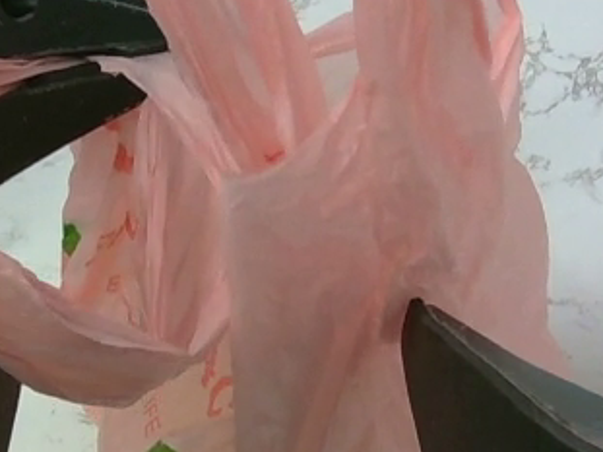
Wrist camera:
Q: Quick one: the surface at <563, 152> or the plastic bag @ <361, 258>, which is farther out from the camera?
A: surface at <563, 152>
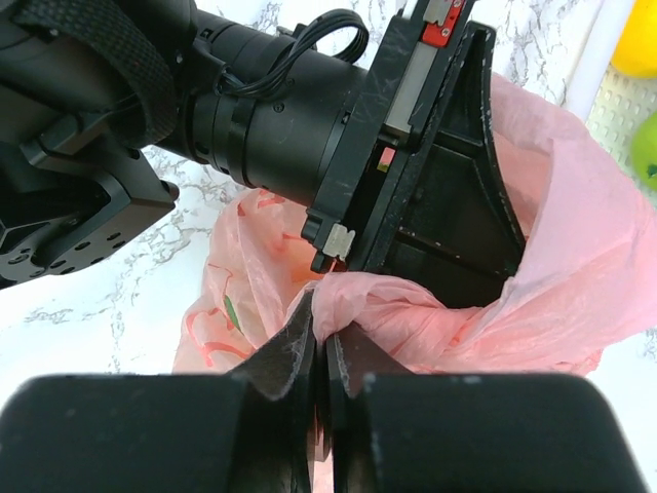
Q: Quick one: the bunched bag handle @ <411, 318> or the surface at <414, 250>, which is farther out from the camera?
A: surface at <414, 250>
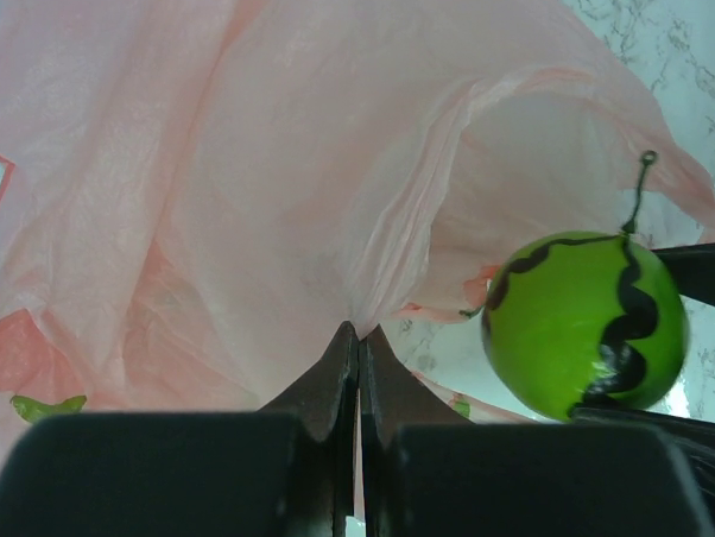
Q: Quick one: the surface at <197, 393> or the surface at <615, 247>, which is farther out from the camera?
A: surface at <197, 393>
